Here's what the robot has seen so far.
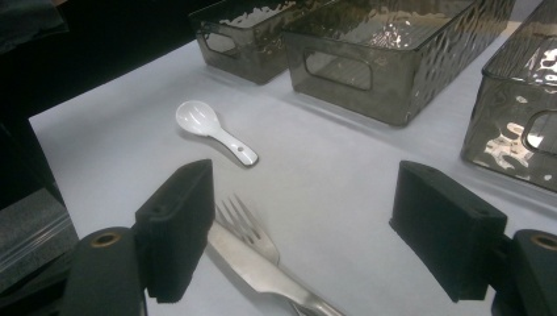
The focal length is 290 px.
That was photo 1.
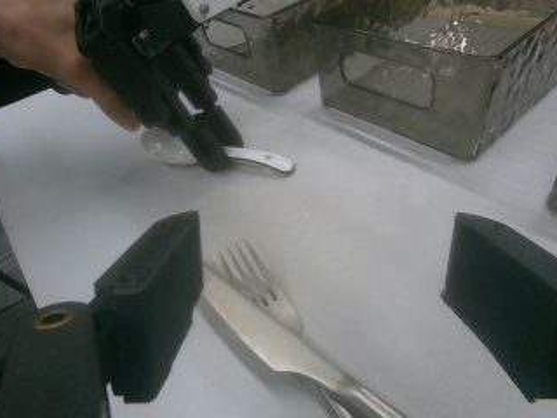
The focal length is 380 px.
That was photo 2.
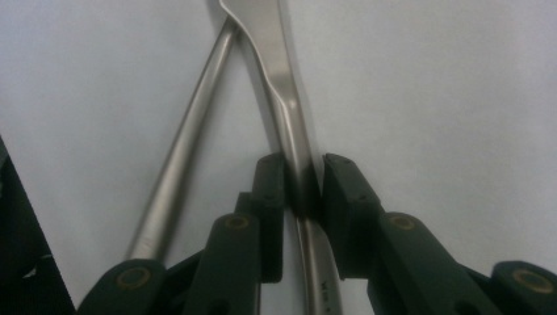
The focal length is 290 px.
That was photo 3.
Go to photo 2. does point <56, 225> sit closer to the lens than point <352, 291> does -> No
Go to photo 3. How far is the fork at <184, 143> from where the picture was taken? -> 0.107 m
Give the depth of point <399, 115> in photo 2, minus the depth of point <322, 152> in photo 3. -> 0.174 m
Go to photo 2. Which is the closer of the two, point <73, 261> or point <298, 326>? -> Point <298, 326>
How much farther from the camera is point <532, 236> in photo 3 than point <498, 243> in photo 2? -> 0.040 m
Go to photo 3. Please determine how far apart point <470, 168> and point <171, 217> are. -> 0.120 m
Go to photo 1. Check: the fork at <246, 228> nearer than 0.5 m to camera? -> Yes
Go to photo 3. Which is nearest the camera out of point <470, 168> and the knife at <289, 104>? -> The knife at <289, 104>
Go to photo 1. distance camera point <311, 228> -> 0.213 m
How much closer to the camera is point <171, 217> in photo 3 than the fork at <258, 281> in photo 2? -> 0.117 m
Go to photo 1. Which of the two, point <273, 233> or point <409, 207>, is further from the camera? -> Point <273, 233>
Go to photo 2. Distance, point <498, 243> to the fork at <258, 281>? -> 0.159 m
